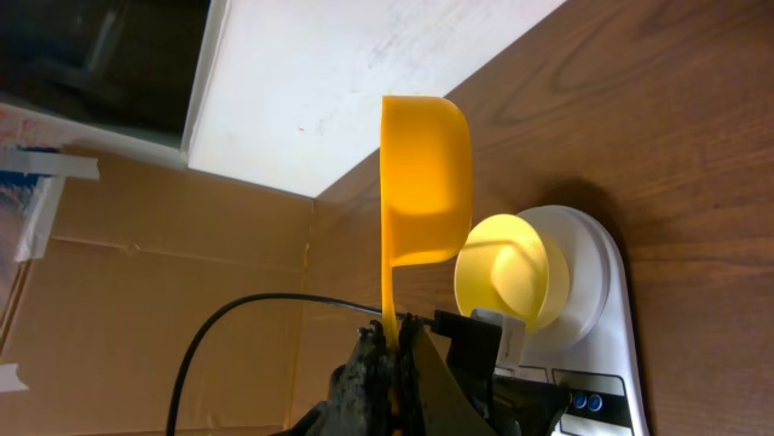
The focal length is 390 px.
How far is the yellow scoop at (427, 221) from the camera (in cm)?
11.0
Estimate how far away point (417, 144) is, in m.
0.11
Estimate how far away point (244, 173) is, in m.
1.01
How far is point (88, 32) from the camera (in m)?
0.70
